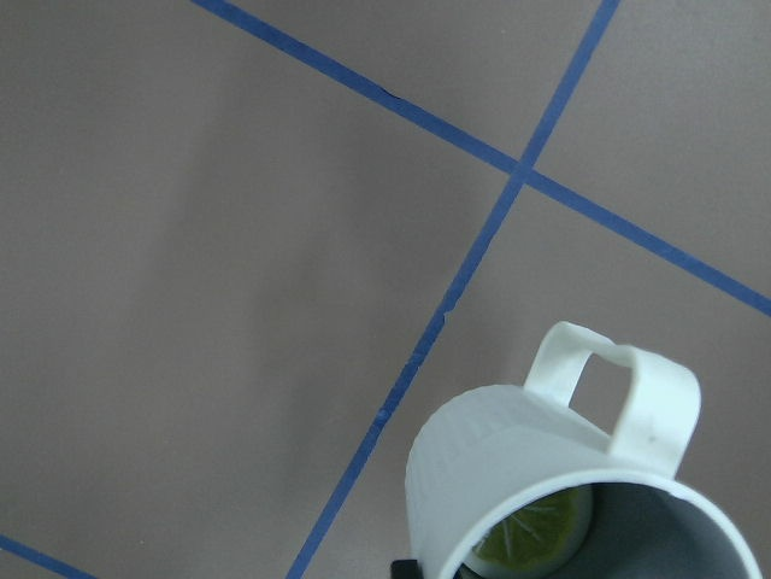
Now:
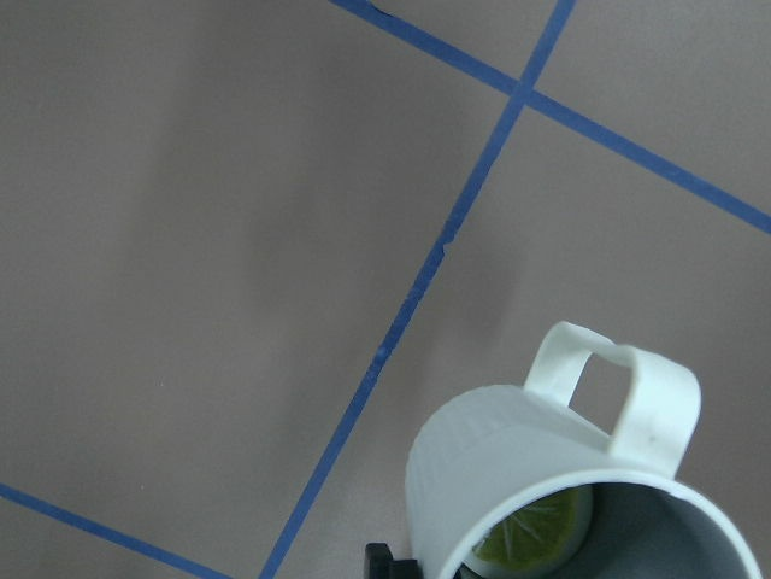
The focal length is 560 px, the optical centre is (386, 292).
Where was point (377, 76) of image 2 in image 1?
[385, 154]
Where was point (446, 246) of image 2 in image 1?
[446, 314]
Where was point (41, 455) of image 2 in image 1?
[43, 507]
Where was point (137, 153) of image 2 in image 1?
[153, 219]
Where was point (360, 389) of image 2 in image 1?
[360, 449]
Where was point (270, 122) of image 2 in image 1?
[282, 193]
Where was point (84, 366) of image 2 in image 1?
[91, 420]
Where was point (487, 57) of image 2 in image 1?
[489, 138]
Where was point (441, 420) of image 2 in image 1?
moved
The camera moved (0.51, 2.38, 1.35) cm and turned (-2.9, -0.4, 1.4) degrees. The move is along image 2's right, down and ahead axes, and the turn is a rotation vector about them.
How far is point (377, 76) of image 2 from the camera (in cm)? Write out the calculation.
Same point in image 1: (385, 154)
Lens distortion: small
Corrected for the turn = (385, 154) rotated by (2.9, 0.4, -1.4) degrees = (385, 124)
Disparity in y = 124 − 76 = 48 px
Pixels from centre = 124 − 292 = -168 px
Depth = (focal length × move down − pixels from centre × move ahead) / disparity = (560 × 2.38 − (-168) × 1.35) / 48 = (1332.8 − (-226.8)) / 48 = 1559.6 / 48 = 32.5 cm
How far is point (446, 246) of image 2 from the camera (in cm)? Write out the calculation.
Same point in image 1: (446, 314)
Lens distortion: small
Corrected for the turn = (446, 314) rotated by (2.9, 0.4, -1.4) degrees = (450, 284)
Disparity in y = 284 − 246 = 38 px
Pixels from centre = 284 − 292 = -8 px
Depth = (focal length × move down − pixels from centre × move ahead) / disparity = (560 × 2.38 − (-8) × 1.35) / 38 = (1332.8 − (-10.8)) / 38 = 1343.6 / 38 = 35.4 cm
